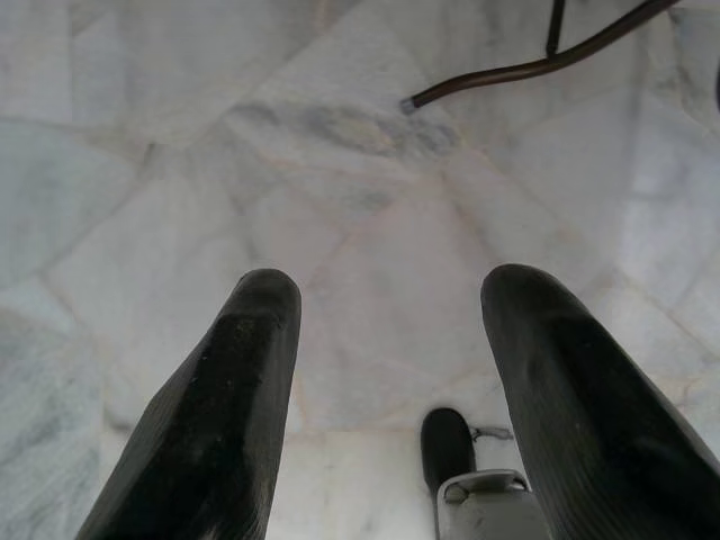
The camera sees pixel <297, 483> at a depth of 0.634 meters.
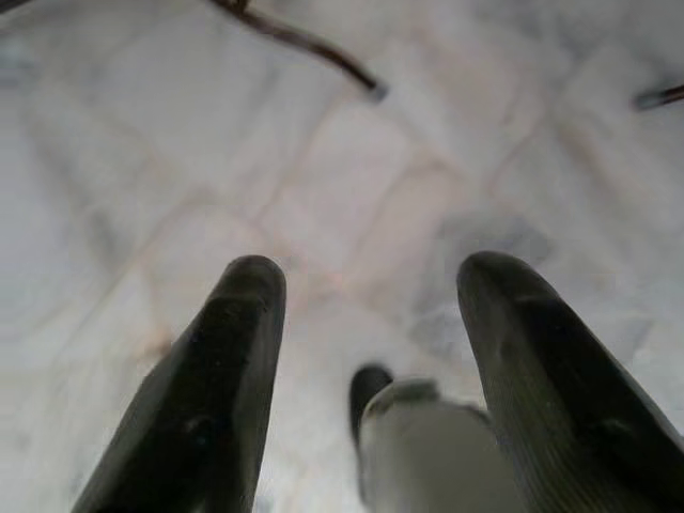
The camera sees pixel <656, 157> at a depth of 0.794 meters.
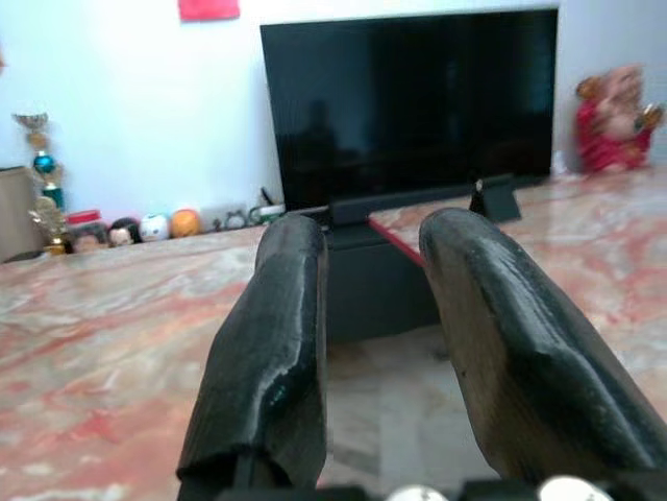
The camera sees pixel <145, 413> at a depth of 0.338 meters.
